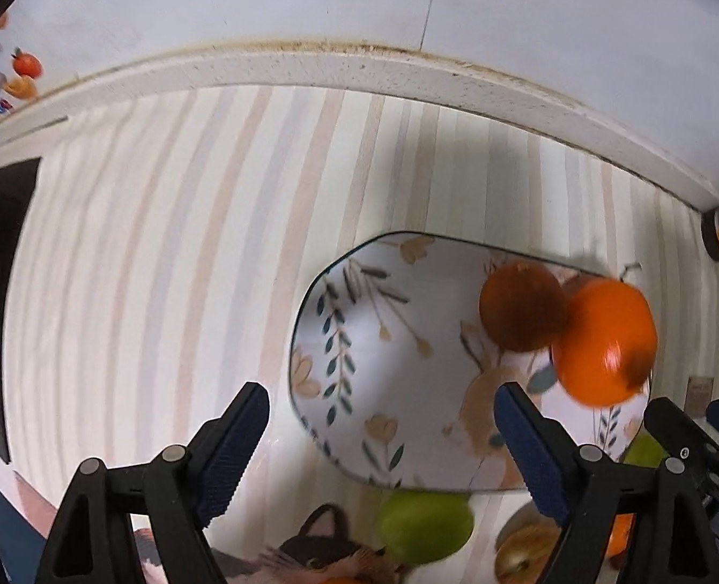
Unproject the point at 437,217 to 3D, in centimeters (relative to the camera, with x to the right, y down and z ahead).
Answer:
(5.5, -5.3, 22.5)

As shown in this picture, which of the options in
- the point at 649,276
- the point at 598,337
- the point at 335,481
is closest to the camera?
the point at 598,337

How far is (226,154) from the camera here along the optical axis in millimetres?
232

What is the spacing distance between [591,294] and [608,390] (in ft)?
0.193

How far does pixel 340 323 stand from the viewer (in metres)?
0.201

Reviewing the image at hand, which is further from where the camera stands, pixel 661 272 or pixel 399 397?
pixel 661 272

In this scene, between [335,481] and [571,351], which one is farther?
[335,481]

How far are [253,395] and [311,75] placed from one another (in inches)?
9.74

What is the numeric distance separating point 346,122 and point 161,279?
18.7cm

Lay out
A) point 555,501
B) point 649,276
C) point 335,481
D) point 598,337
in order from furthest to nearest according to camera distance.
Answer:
point 649,276 > point 335,481 > point 598,337 > point 555,501

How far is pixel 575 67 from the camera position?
6.38 inches

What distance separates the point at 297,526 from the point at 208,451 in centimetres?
17.7

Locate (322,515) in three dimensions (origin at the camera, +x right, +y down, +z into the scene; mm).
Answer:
(-29, 158, 194)

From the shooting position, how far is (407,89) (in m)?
0.230

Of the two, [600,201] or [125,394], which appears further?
[600,201]

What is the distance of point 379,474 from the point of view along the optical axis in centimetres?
17.6

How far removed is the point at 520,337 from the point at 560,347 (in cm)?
3.4

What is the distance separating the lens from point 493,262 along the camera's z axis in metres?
0.197

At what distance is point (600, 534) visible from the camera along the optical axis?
0.037 meters

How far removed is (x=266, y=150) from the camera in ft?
0.763

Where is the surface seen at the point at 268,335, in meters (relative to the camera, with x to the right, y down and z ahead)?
(-0.061, 0.029, 0.213)

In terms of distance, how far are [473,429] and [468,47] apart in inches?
10.74

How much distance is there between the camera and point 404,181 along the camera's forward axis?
229 millimetres
